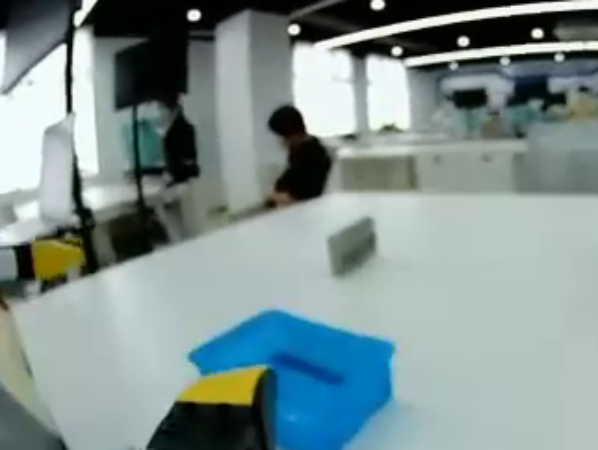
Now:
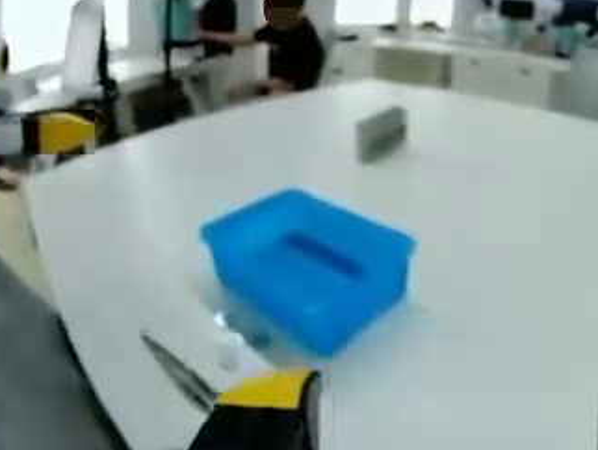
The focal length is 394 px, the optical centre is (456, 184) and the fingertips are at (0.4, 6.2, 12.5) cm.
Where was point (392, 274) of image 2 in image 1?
[376, 379]
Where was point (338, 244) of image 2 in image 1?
[321, 358]
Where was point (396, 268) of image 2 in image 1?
[379, 373]
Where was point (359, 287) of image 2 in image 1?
[345, 395]
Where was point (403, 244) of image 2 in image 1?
[383, 349]
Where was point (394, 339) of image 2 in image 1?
[385, 440]
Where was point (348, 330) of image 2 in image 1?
[339, 437]
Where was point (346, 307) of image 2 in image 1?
[335, 416]
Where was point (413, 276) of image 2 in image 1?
[396, 378]
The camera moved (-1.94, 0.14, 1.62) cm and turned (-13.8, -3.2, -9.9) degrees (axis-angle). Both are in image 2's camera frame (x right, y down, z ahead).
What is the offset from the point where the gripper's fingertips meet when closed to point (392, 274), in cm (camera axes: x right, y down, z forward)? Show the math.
Same point in image 1: (376, 379)
Lens distortion: too large to triangulate
Depth ≈ 29.7 cm
Right of the camera ≈ -4.9 cm
Down from the camera ≈ 7.0 cm
Offset = (right, down, depth) − fingertips = (-4.9, 7.0, 29.7) − (0.4, 6.2, 12.5) = (-5.3, 0.8, 17.2) cm
Between the fingers? no
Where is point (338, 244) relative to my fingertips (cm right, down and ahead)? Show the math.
Same point in image 1: (321, 358)
Lens distortion: too large to triangulate
Depth ≈ 36.6 cm
Right of the camera ≈ -11.4 cm
Down from the camera ≈ 5.8 cm
Offset = (right, down, depth) − fingertips = (-11.4, 5.8, 36.6) − (0.4, 6.2, 12.5) = (-11.8, -0.4, 24.1) cm
Between the fingers? no
